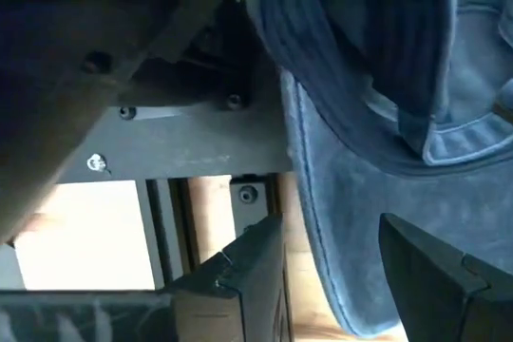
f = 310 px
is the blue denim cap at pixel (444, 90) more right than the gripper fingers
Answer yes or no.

Yes.

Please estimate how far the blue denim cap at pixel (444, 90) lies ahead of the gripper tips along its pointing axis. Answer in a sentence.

Looking down the gripper's axis, the fingertips are behind the blue denim cap at pixel (444, 90) by 0.007 m.

